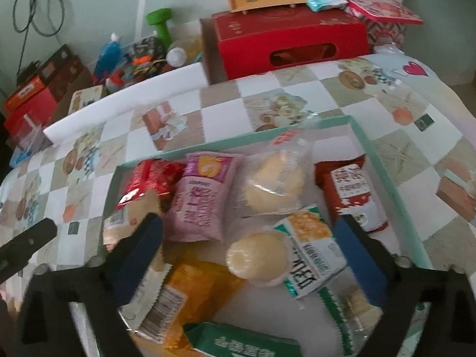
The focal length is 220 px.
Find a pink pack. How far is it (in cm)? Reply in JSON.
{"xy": [194, 217], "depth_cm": 17.8}
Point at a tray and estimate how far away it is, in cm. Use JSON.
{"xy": [269, 311], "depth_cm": 15.0}
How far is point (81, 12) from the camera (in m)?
0.424
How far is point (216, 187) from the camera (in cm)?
19.8
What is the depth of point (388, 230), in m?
0.169
